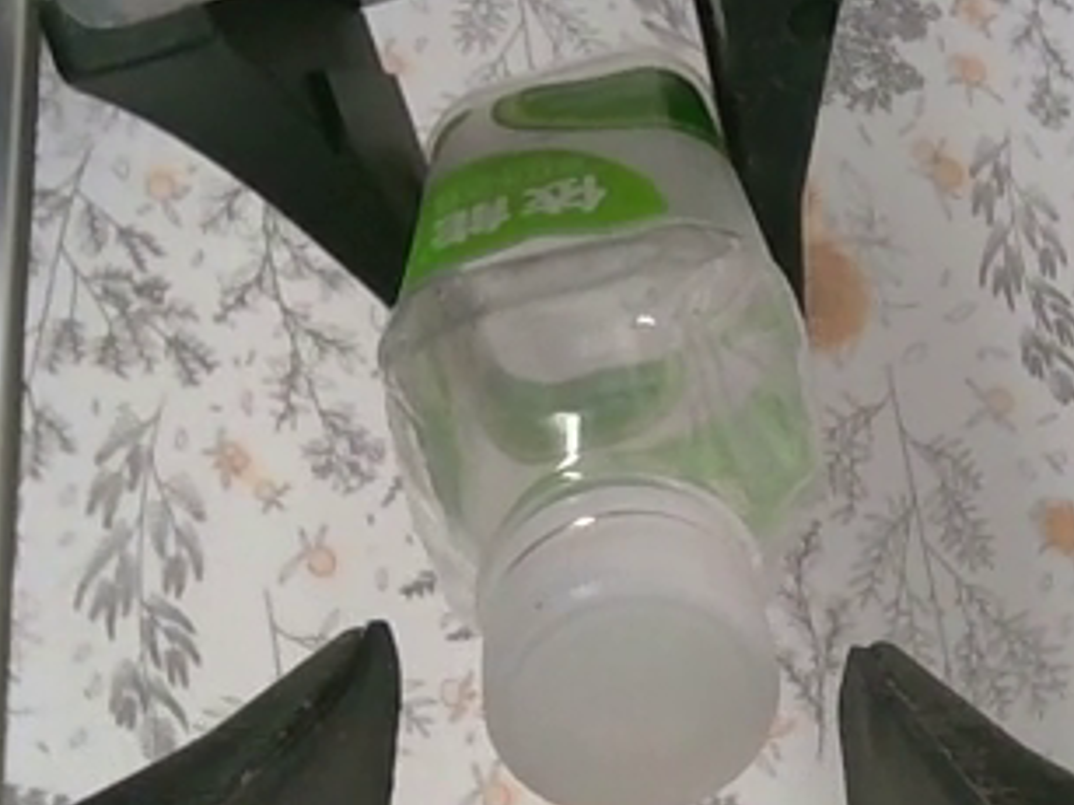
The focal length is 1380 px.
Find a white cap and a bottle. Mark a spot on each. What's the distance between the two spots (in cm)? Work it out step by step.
White cap: pixel (620, 603), depth ≈ 13.8 cm
Bottle: pixel (592, 358), depth ≈ 17.5 cm
Difference in the image plane ≈ 2.8 cm
Depth difference = 17.5 - 13.8 = 3.7 cm
Total distance = √(difference in the image plane² + depth difference²) = √(2.8² + 3.7²) = 4.6 cm
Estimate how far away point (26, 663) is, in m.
0.395
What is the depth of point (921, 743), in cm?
11.0
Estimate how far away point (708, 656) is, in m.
0.141
